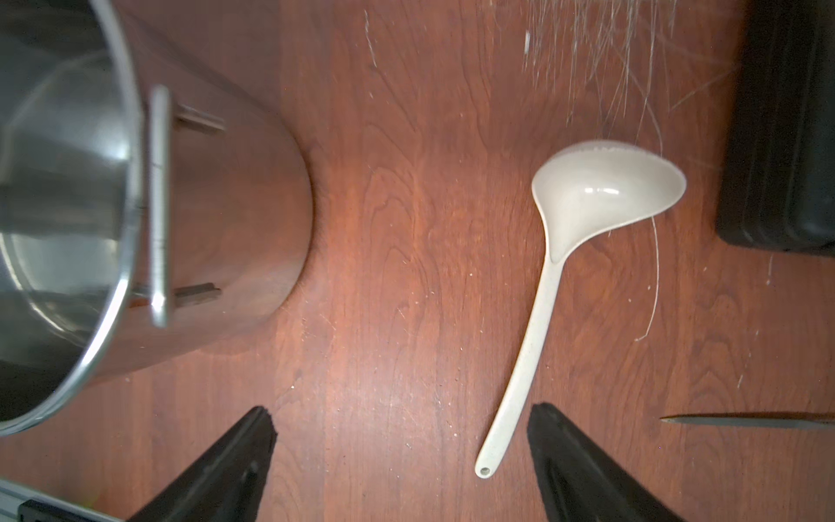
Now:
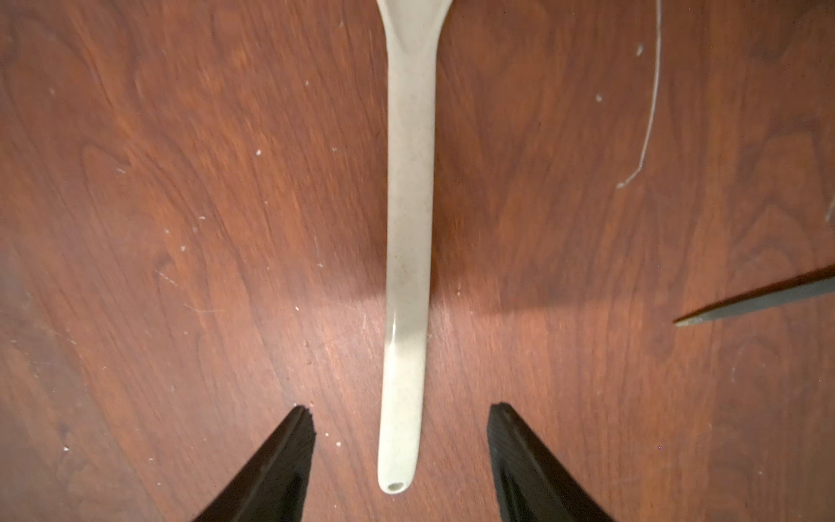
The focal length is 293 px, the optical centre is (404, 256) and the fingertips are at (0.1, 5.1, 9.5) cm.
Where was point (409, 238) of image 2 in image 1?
[536, 333]
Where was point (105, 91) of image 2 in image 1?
[414, 232]
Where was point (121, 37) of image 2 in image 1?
[431, 216]
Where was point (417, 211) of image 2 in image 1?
[542, 323]
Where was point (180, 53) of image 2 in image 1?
[452, 229]
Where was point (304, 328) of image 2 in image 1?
[461, 360]
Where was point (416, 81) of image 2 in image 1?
[553, 273]
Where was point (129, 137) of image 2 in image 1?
[415, 251]
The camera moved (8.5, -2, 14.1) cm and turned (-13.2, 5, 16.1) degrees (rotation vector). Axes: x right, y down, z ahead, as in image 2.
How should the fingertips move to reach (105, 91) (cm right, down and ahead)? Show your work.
In image 1: (414, 232)
Lens distortion: small
With the camera's turn undone = (414, 232) rotated by (13.2, -5, -16.1) degrees = (371, 164)
Disparity in x = 371 - 105 = 266 px
Pixels from centre = 371 - 404 = -33 px
Depth = (focal length * move right - pixels from centre * move ahead) / disparity = (293 * 8.5 - (-33) * 14.1) / 266 = (2490.5 - (-465.3)) / 266 = 2955.8 / 266 = 11.1 cm
Right of the camera ~ -11.3 cm
Down from the camera ~ -5.9 cm
Offset = (right, down, depth) - fingertips = (-11.3, -5.9, 11.1) - (0.1, 5.1, 9.5) = (-11.4, -11.0, 1.6) cm
Between the fingers? no
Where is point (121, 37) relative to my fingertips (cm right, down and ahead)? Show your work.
In image 1: (431, 216)
Lens distortion: small
With the camera's turn undone = (431, 216) rotated by (13.2, -5, -16.1) degrees = (384, 142)
Disparity in x = 384 - 121 = 263 px
Pixels from centre = 384 - 404 = -20 px
Depth = (focal length * move right - pixels from centre * move ahead) / disparity = (293 * 8.5 - (-20) * 14.1) / 263 = (2490.5 - (-282)) / 263 = 2772.5 / 263 = 10.5 cm
Right of the camera ~ -10.2 cm
Down from the camera ~ -7.4 cm
Offset = (right, down, depth) - fingertips = (-10.2, -7.4, 10.5) - (0.1, 5.1, 9.5) = (-10.3, -12.5, 1.0) cm
Between the fingers? no
